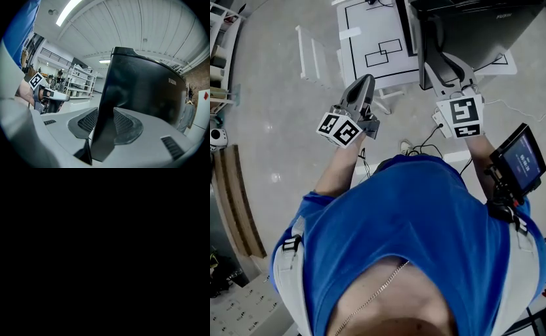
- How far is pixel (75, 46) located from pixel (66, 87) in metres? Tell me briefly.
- The estimated distance from pixel (66, 87) to pixel (75, 46) is 2.3 m.
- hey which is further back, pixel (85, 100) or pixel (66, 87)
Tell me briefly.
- Given pixel (85, 100) and pixel (66, 87), the farther one from the lens is pixel (85, 100).
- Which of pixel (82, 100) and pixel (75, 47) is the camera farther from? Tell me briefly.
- Depth comparison of pixel (82, 100) and pixel (75, 47): the farther is pixel (82, 100).
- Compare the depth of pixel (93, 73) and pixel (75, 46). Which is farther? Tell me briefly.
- Between pixel (93, 73) and pixel (75, 46), the object deeper in the scene is pixel (93, 73).
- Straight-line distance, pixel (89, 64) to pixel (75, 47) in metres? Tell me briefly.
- Between pixel (89, 64) and pixel (75, 47), the distance is 2.0 m.
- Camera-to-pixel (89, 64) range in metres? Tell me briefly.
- Pixel (89, 64) has a depth from the camera of 4.1 m.
